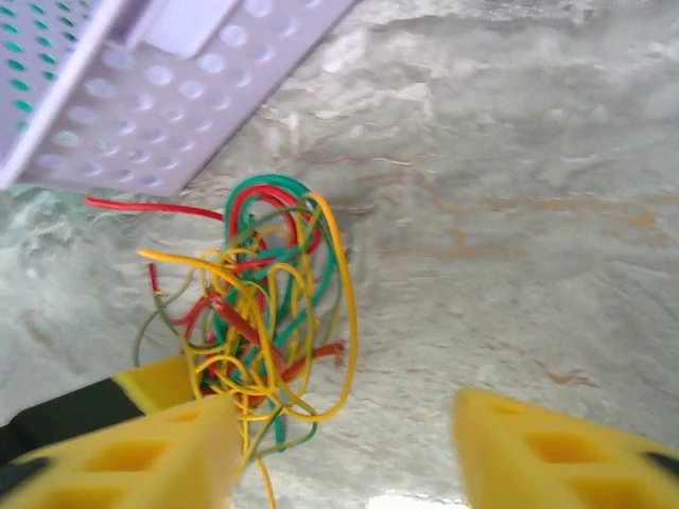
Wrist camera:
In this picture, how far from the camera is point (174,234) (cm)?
23.5 cm
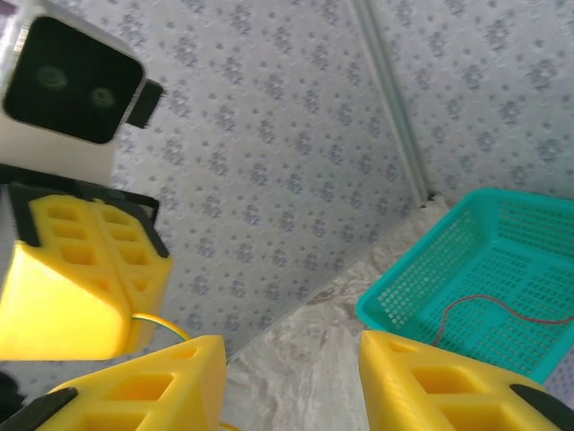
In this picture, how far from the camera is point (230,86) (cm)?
64.6 cm
